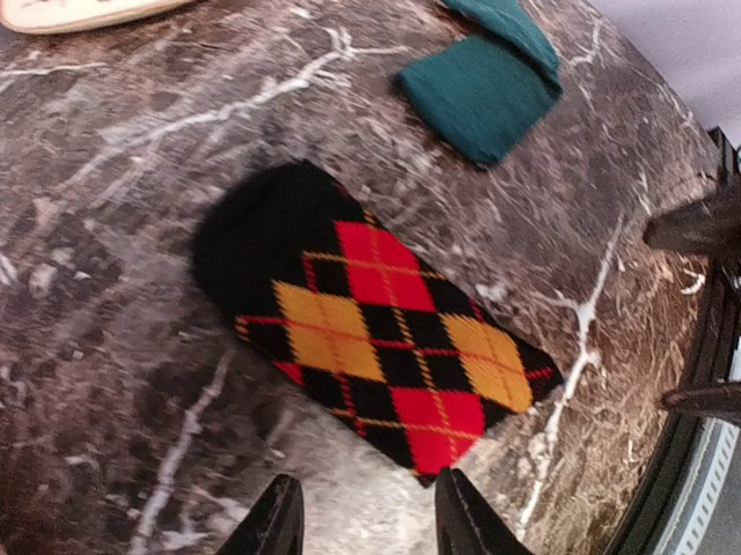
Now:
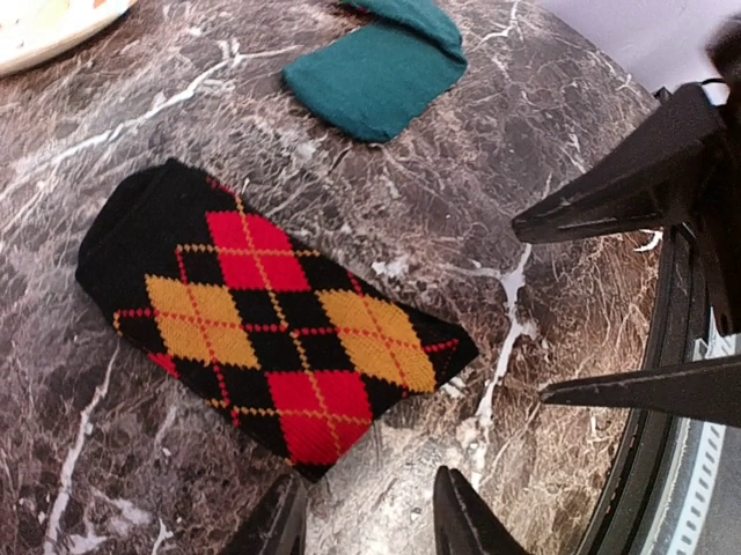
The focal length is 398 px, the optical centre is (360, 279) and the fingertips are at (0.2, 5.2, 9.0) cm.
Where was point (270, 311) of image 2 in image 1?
[396, 328]
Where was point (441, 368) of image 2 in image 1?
[536, 393]
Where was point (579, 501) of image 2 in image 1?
[610, 512]
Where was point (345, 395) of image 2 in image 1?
[464, 414]
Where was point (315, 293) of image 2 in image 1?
[439, 315]
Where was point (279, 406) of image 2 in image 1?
[403, 420]
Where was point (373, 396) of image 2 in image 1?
[487, 416]
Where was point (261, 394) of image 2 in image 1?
[385, 407]
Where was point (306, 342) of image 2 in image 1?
[430, 362]
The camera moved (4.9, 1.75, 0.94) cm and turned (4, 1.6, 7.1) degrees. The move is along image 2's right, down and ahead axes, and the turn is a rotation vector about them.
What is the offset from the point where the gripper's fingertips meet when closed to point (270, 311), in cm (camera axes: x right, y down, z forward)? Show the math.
Same point in image 1: (396, 328)
Lens distortion: small
With the camera's turn undone = (396, 328) rotated by (-4, -1.6, -7.1) degrees = (393, 352)
Disparity in x = 393 - 270 = 123 px
Pixels from centre = 393 - 360 = 33 px
Depth = (focal length * move right - pixels from centre * move ahead) / disparity = (398 * 4.9 - 33 * 0.94) / 123 = (1950.2 - 31.02) / 123 = 1919.18 / 123 = 15.6 cm
Right of the camera = (x - centre x) * depth / focal length = (270 - 360) * 15.6 / 398 = -3.5 cm
Down from the camera = (y - centre y) * depth / focal length = (311 - 279) * 15.6 / 398 = 1.3 cm
Offset = (right, down, depth) - fingertips = (-3.5, 1.3, 15.6) - (0.2, 5.2, 9.0) = (-3.7, -3.9, 6.6) cm
Is that point where the fingertips would close? no
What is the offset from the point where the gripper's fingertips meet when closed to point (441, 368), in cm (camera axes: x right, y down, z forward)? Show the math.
Same point in image 1: (536, 393)
Lens distortion: too large to triangulate
Estimated depth: about 15.3 cm
Right of the camera = (x - centre x) * depth / focal length = (441 - 360) * 15.3 / 398 = 3.1 cm
Down from the camera = (y - centre y) * depth / focal length = (368 - 279) * 15.3 / 398 = 3.4 cm
Offset = (right, down, depth) - fingertips = (3.1, 3.4, 15.3) - (0.2, 5.2, 9.0) = (2.9, -1.8, 6.3) cm
Is that point where the fingertips would close? no
